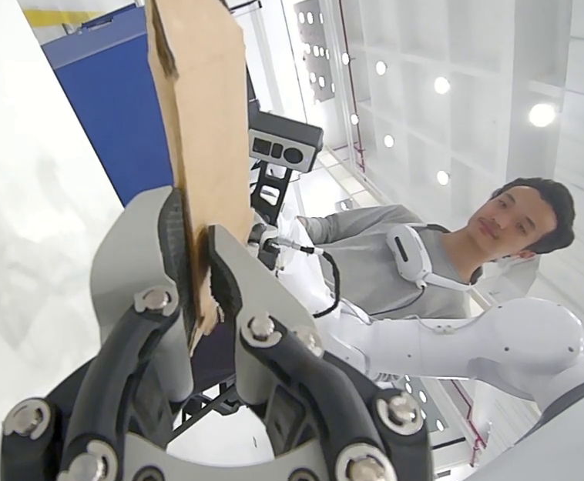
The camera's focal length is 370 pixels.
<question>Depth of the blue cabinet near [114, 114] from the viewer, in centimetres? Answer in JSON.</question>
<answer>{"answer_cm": 94}</answer>
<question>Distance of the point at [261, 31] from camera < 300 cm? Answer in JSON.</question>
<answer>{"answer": false}</answer>
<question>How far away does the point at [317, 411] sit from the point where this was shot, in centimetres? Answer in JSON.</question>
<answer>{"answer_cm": 7}</answer>
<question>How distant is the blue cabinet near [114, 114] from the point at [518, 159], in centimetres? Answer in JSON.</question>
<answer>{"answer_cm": 598}</answer>
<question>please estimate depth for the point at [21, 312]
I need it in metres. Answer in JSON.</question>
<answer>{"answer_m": 0.26}</answer>
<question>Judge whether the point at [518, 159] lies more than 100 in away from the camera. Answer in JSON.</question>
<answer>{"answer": true}</answer>
